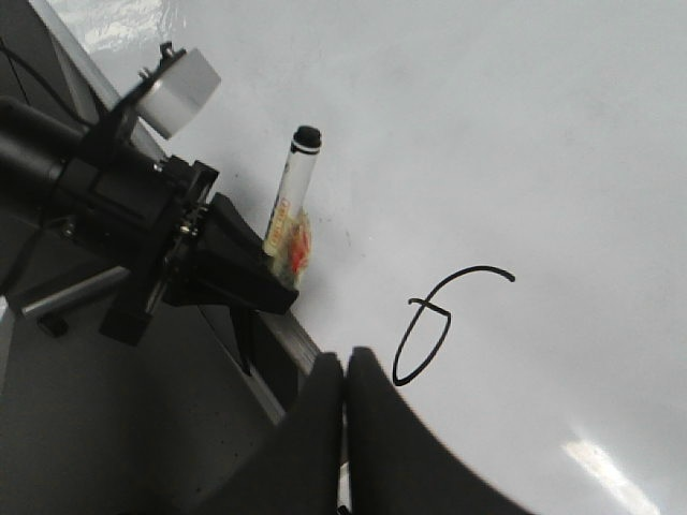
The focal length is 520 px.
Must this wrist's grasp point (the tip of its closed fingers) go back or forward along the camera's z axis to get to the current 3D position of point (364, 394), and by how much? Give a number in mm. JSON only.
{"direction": "back", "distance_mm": 26}

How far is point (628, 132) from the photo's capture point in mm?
303

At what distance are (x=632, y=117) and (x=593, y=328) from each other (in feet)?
0.404

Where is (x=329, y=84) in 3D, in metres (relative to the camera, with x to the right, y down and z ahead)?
(-0.015, -0.128, 0.415)

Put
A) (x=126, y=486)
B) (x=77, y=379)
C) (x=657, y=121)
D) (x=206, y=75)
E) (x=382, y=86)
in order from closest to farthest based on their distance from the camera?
(x=206, y=75), (x=657, y=121), (x=382, y=86), (x=126, y=486), (x=77, y=379)

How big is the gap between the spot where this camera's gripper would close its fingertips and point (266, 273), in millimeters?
204

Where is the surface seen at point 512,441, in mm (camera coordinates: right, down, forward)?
(94, 111, 302)

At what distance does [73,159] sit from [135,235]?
5.0 centimetres

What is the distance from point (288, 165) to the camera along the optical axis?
296 mm

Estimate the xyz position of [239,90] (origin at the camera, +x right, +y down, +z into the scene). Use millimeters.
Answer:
(-95, -136, 462)

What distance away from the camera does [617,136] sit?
305 millimetres

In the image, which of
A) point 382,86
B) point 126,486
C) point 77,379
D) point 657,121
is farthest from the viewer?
point 77,379

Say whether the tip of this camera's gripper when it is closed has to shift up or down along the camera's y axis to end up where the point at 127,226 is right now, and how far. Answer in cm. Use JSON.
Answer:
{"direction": "up", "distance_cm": 4.2}

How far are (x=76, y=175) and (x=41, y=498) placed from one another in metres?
1.160

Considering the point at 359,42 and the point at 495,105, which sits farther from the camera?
the point at 359,42

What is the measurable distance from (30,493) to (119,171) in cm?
117.5

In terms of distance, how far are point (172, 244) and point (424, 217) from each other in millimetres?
161

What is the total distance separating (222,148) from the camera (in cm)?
45.7

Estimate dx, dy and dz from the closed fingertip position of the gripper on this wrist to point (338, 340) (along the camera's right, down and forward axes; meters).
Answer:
(-0.007, 0.033, 0.246)

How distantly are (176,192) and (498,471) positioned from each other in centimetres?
24.2

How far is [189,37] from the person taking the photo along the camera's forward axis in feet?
1.674

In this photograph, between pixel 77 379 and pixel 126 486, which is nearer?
pixel 126 486

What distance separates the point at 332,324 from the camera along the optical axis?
36.8 cm

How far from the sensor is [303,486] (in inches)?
2.57

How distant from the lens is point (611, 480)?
0.276 metres

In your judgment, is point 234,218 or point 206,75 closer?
point 206,75

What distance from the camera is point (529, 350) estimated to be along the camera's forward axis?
0.305 m
